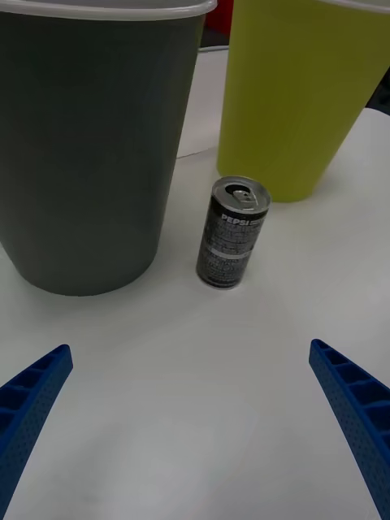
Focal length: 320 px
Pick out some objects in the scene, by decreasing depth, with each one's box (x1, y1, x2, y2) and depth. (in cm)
- yellow-green bucket: [218, 0, 390, 202], 32.1 cm
- black pepsi can: [197, 176, 271, 288], 26.2 cm
- dark gray bucket: [0, 12, 204, 296], 17.4 cm

